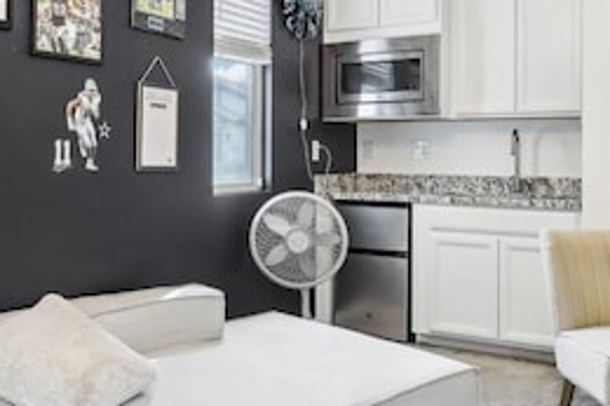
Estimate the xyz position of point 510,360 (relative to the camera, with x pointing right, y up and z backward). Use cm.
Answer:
(109, -84, -436)

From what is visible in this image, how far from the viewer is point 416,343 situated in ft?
15.1

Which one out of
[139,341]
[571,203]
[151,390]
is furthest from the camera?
[571,203]

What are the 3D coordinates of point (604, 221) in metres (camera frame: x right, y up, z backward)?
(1.37, -0.07, -3.73)

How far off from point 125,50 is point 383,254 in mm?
2135

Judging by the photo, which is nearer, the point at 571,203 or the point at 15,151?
the point at 15,151

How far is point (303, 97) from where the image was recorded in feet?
15.1

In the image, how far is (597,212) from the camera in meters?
3.73

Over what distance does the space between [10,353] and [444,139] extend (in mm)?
3459

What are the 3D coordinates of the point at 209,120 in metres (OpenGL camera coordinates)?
(-0.47, 0.41, -3.68)

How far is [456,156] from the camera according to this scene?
4.94 metres

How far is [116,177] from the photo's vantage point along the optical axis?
10.2ft

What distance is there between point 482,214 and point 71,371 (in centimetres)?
283

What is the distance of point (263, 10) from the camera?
13.6 feet

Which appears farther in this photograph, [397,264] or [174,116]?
[397,264]

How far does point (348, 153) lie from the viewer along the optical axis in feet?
16.7

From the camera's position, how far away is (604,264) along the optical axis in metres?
3.39

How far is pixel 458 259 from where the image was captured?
14.5 ft

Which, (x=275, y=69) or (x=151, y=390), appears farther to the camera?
(x=275, y=69)

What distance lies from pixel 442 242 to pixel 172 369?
229 cm

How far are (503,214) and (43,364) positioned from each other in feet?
9.54

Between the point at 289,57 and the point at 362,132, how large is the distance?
97 cm

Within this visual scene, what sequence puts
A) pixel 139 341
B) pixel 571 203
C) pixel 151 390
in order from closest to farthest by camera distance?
pixel 151 390 < pixel 139 341 < pixel 571 203
